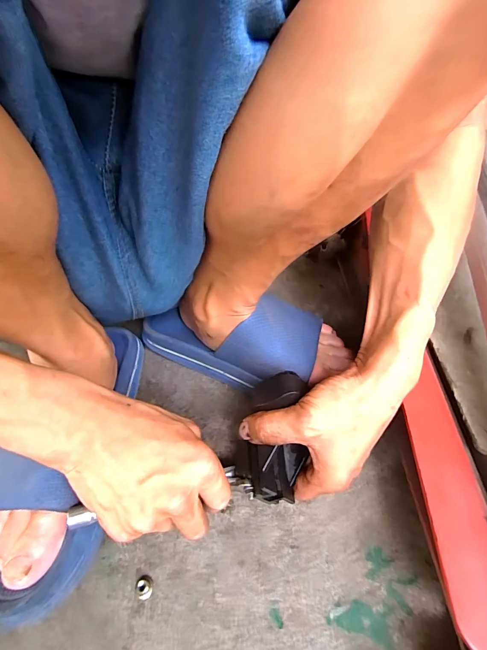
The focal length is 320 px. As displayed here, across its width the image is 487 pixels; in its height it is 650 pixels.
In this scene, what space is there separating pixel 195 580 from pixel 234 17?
33.6cm

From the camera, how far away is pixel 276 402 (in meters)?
0.259

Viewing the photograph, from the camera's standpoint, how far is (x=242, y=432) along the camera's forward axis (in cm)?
26.6

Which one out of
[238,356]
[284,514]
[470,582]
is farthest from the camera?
[238,356]

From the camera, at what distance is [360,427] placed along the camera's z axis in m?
0.233

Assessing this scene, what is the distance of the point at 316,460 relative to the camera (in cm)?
24.4

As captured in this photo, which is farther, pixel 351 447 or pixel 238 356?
pixel 238 356

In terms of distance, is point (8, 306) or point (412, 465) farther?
point (412, 465)

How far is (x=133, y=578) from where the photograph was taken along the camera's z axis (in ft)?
0.824

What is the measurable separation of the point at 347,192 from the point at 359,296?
1.116 ft

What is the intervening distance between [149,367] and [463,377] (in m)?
0.340

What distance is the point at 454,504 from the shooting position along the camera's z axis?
0.724 ft

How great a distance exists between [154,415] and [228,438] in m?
0.120

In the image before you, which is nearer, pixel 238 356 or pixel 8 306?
pixel 8 306

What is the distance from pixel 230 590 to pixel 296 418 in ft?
0.474

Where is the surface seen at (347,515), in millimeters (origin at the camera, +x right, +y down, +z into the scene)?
(91, 167, 278)

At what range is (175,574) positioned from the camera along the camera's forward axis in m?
0.252

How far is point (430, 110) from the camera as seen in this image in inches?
5.34

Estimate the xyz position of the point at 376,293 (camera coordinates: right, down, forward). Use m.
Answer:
(0.115, -0.027, 0.274)

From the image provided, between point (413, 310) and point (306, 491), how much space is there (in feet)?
0.547

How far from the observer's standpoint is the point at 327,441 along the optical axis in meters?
0.235

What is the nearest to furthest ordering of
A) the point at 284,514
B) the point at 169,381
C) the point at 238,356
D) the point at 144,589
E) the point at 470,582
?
the point at 470,582
the point at 144,589
the point at 284,514
the point at 238,356
the point at 169,381

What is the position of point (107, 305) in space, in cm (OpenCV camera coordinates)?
(-13.9, -2.0, 32.2)
